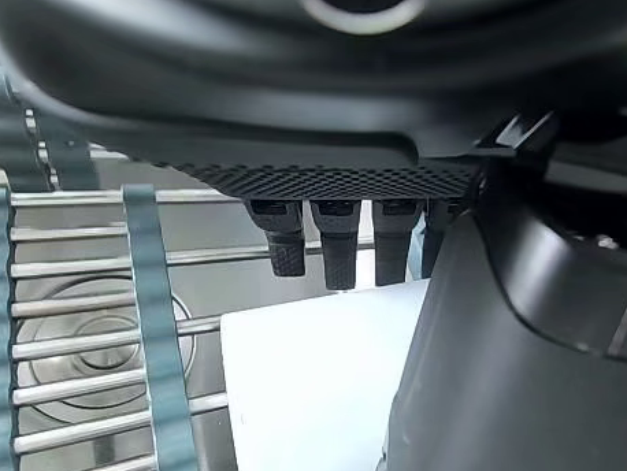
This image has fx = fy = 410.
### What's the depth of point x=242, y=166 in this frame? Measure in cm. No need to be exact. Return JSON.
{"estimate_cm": 8}

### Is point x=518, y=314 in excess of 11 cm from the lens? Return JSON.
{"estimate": false}

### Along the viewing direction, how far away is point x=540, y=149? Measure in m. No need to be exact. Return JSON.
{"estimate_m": 0.06}

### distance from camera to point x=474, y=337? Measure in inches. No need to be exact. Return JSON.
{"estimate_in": 3}

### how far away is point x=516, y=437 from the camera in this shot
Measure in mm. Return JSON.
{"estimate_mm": 68}

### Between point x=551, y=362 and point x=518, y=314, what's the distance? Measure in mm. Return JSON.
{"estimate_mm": 9}

